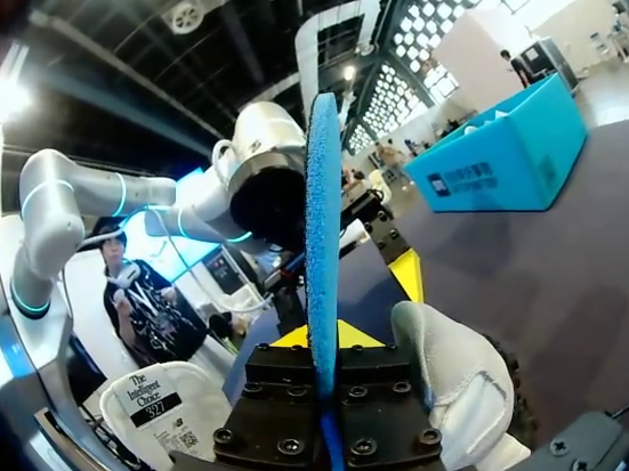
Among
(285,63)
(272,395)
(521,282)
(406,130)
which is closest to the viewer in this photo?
(272,395)

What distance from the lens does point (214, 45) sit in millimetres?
3481

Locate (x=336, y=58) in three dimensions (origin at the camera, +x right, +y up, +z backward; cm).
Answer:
(55.5, 520.8, -566.9)

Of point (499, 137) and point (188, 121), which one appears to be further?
point (188, 121)

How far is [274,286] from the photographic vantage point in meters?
0.221

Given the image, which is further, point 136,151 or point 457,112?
point 457,112

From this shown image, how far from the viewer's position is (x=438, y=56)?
13.798 ft

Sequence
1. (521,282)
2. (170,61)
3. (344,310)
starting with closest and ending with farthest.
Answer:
(521,282) < (344,310) < (170,61)

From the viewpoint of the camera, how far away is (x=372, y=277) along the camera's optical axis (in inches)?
18.97

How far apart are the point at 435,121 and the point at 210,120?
642.8cm

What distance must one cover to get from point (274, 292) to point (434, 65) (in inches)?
278.25

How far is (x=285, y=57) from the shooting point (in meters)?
4.849

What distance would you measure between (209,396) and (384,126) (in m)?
8.345

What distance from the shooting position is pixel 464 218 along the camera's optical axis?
40.0 cm

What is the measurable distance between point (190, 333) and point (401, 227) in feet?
4.048

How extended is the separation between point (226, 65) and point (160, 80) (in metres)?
1.561

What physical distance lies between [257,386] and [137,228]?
6.618 ft

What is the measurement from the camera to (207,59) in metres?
3.747

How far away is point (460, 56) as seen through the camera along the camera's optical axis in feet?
11.839

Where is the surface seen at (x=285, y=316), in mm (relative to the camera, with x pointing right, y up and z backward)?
(-25, -70, -200)

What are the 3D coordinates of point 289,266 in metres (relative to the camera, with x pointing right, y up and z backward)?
(-0.024, -0.029, -0.225)

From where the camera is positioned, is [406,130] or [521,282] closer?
[521,282]

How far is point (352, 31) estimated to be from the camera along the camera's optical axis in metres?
4.800
